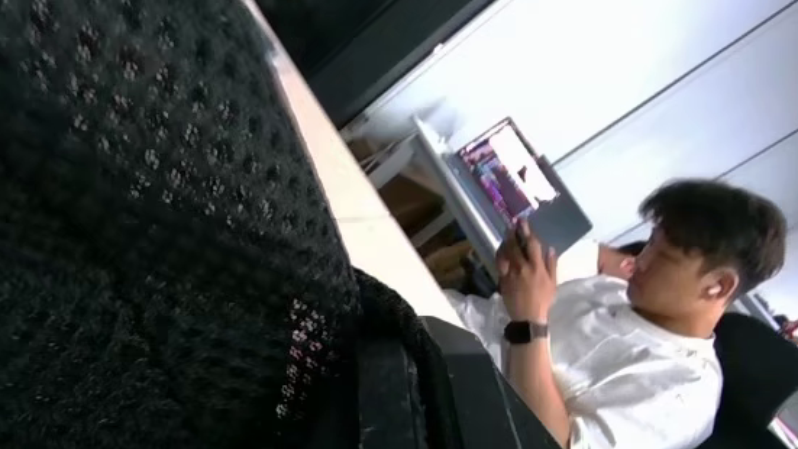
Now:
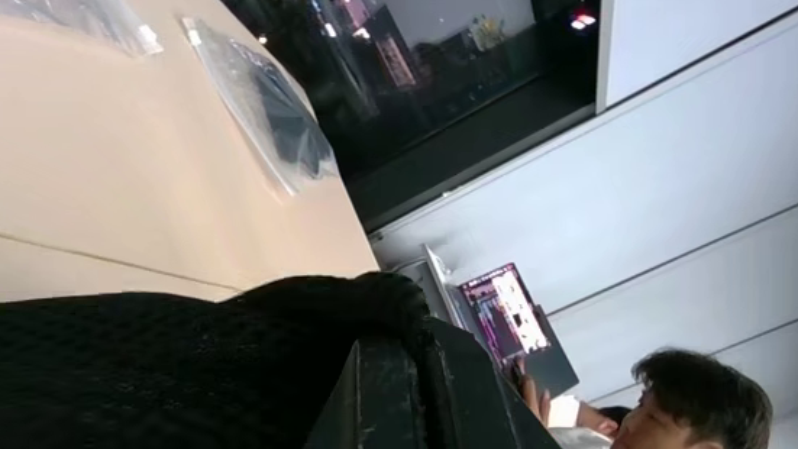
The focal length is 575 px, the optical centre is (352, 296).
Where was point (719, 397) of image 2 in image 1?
[729, 222]
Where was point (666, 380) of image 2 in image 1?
[674, 214]
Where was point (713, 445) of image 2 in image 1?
[726, 271]
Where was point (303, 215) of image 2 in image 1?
hidden
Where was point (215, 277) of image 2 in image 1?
hidden
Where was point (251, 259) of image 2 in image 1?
hidden
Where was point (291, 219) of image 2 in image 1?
hidden
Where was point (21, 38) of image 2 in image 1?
out of view
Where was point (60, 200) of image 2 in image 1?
out of view
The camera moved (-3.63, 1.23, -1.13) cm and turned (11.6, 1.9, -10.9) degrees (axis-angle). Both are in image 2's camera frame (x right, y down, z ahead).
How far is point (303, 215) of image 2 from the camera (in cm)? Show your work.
In image 1: hidden, so can't triangulate
Depth by eye ~ 56.3 cm
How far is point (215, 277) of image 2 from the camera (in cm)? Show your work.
In image 1: hidden, so can't triangulate
Depth by eye ~ 34.6 cm
